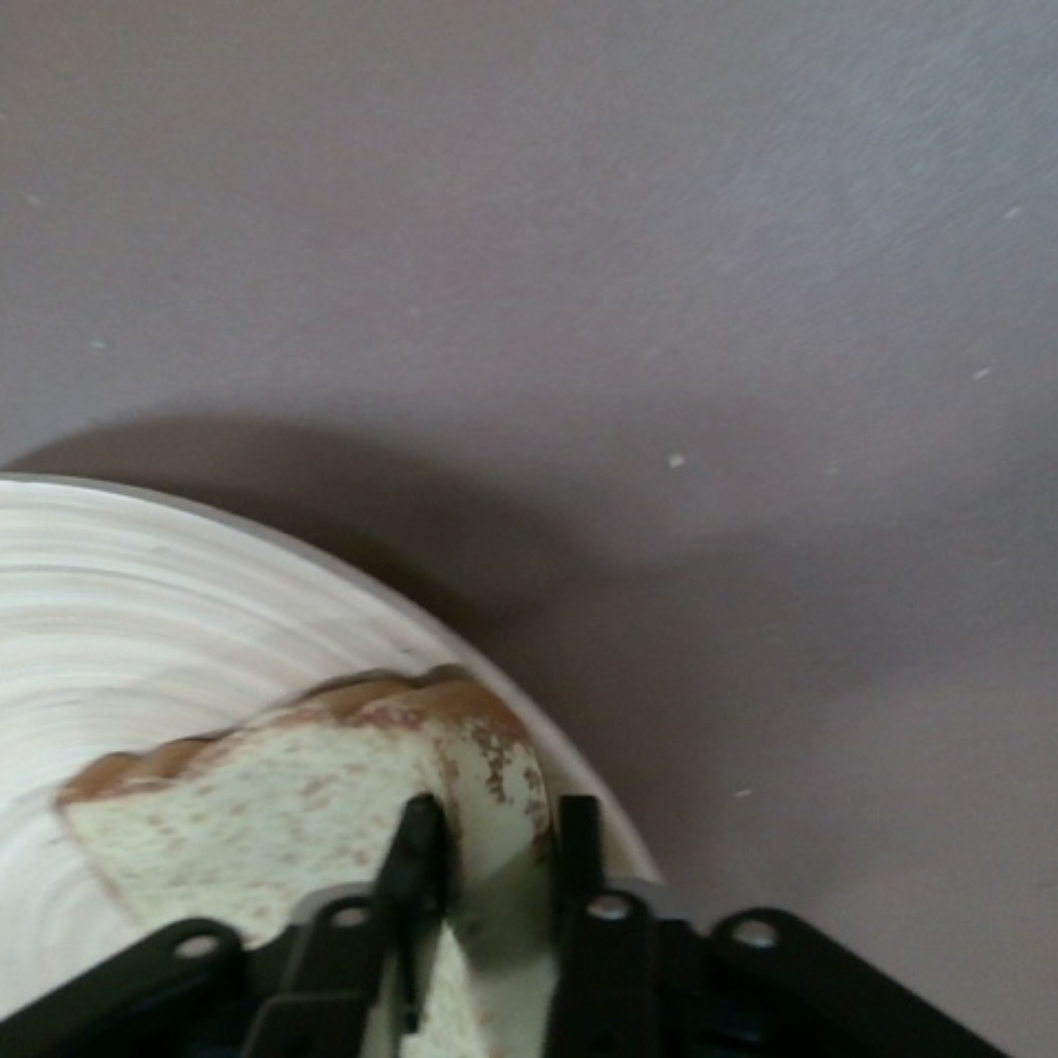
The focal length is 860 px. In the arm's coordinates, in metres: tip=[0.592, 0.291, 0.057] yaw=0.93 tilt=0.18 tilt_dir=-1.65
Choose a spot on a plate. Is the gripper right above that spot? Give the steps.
Plate: at (45, 627)
Where the gripper would land: (499, 842)
Gap right in the image ≈ -0.117 m
Gap up in the image ≈ 0.029 m
Image right, in the arm's axes = (cos(yaw), sin(yaw)) = (cos(0.93), sin(0.93)) = (0.598, 0.802)
Image up, in the arm's axes = (-sin(yaw), cos(yaw)) = (-0.802, 0.598)
Move = gap right × image right + gap up × image up = -0.117 × (0.598, 0.802) + 0.029 × (-0.802, 0.598) = (-0.093, -0.076) m
Goal = tip + move = (0.592, 0.291) + (-0.093, -0.076) = (0.499, 0.215) m
Distance to move = √((-0.093)² + (-0.076)²) = 0.120 m
Lined up (within 0.02 m)? 0.120 ≥ 0.02, so no
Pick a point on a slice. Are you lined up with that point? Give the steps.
Slice: at (230, 825)
Where the gripper would land: (499, 842)
Gap right in the image ≈ -0.062 m
Gap up in the image ≈ -0.007 m
Image right, in the arm's axes = (cos(yaw), sin(yaw)) = (cos(0.93), sin(0.93)) = (0.598, 0.802)
Image up, in the arm's axes = (-sin(yaw), cos(yaw)) = (-0.802, 0.598)
Move = gap right × image right + gap up × image up = -0.062 × (0.598, 0.802) + (-0.007) × (-0.802, 0.598) = (-0.031, -0.054) m
Goal = tip + move = (0.592, 0.291) + (-0.031, -0.054) = (0.561, 0.237) m
Distance to move = √((-0.031)² + (-0.054)²) = 0.062 m
Lined up (within 0.02 m)? 0.062 ≥ 0.02, so no
